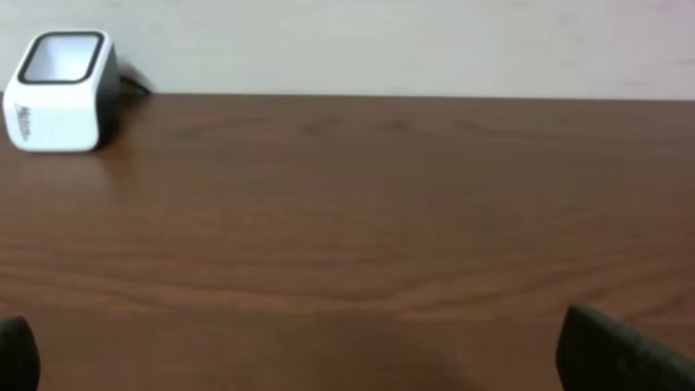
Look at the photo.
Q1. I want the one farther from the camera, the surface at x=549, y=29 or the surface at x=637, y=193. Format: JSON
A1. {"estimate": "surface at x=549, y=29"}

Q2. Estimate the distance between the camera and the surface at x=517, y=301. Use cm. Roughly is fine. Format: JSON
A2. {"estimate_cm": 34}

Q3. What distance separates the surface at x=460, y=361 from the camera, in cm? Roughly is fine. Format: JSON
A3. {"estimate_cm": 30}

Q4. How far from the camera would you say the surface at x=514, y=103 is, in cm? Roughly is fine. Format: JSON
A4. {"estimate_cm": 60}

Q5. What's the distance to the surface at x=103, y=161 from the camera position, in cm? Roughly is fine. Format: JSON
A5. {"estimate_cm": 46}

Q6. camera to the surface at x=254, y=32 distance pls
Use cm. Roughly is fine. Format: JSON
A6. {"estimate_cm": 56}

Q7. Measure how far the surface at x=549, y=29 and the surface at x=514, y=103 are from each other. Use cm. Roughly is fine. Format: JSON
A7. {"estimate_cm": 9}

